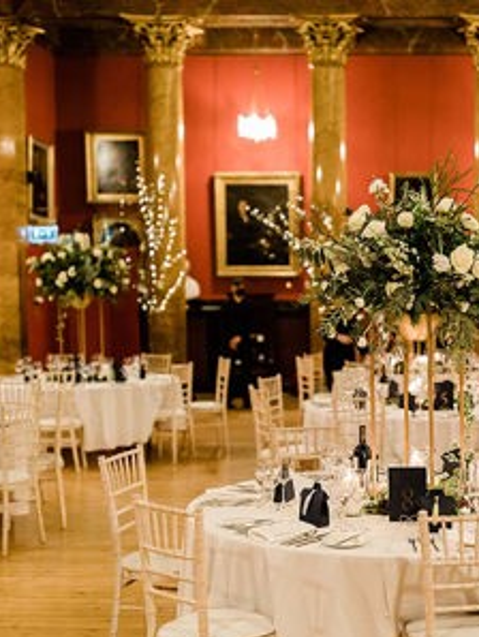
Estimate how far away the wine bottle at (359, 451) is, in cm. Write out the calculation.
Endpoints: (366, 427), (355, 467)
Real span: about 22.0 cm
Apparent span = sqrt((366 - 355)^2 + (467 - 427)^2) = 41 px
Focal length: about 1210 px
Depth = focal length * real span / apparent span = 1210 * 22.0 / 41 = 649.3 cm
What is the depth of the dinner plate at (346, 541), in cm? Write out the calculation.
Endpoints: (321, 542), (366, 541)
Real span: about 18.8 cm
Apparent span = sqrt((366 - 321)^2 + (542 - 541)^2) = 45 px
Depth = focal length * real span / apparent span = 1210 * 18.8 / 45 = 505.5 cm
